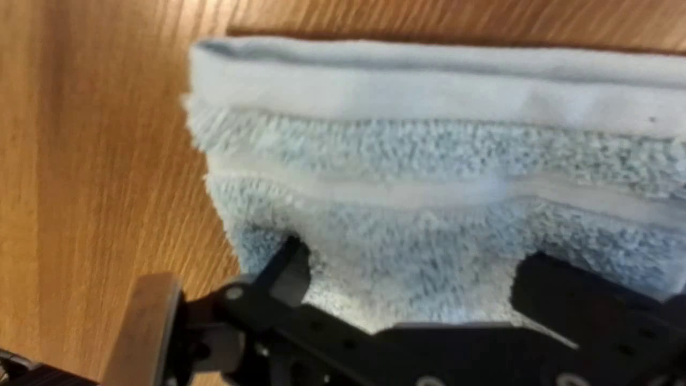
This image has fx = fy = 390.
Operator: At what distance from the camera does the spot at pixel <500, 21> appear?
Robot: 4.1 in
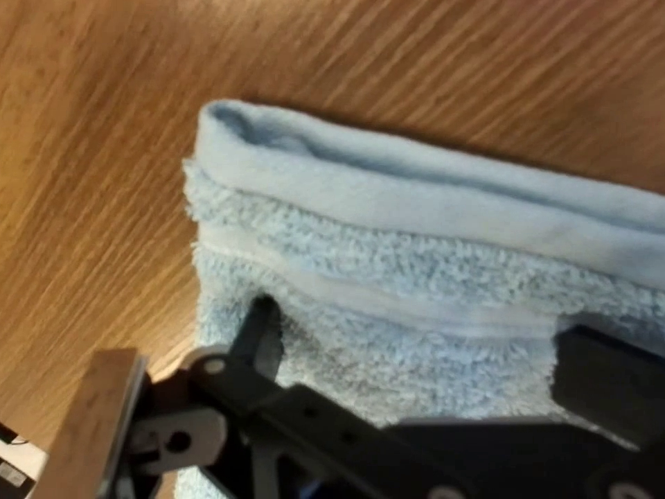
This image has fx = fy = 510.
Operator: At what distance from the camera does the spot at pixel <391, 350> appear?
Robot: 5.4 in
